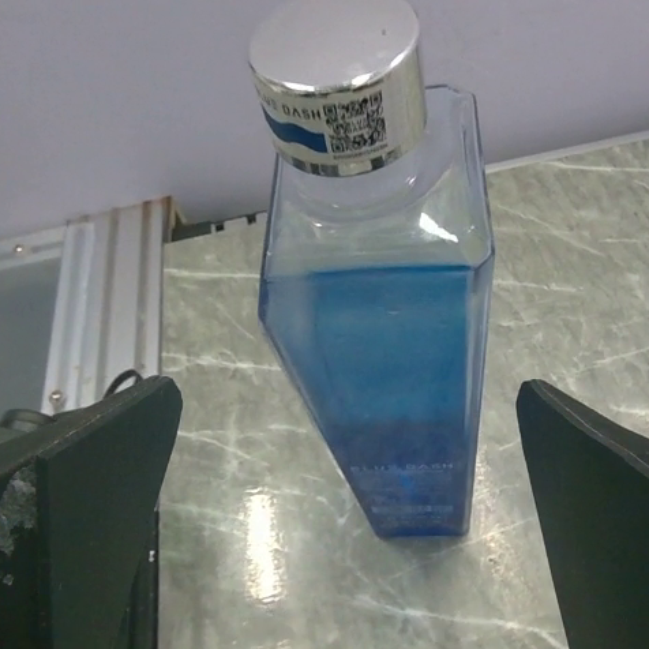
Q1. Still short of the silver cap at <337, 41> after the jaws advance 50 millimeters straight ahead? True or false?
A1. False.

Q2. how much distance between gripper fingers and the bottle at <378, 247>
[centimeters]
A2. Around 4.1 centimeters, I'd say.

